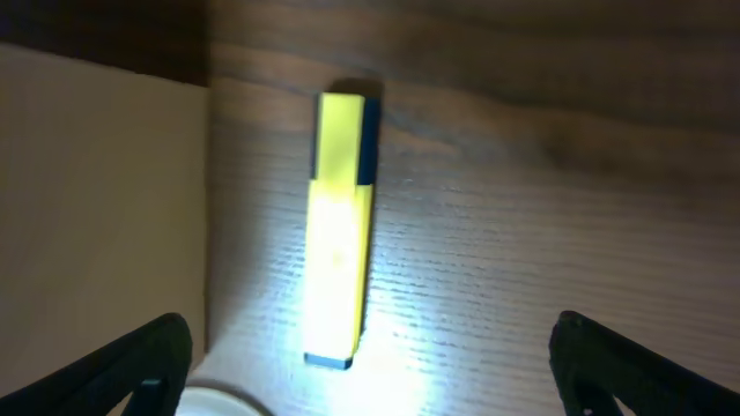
The camera's distance to the spot at (645,266) comes out to 14.1 cm.
Judging by eye, the highlighter at (337,254) is 15.0 cm from the camera.
The range from the camera to the spot at (542,168) is 14.1 cm.
Checking the spot at (720,188) against the spot at (63,374), the one with less depth is the spot at (63,374).
Going straight from the spot at (720,188) to the highlighter at (337,254) covers 14.1 cm.
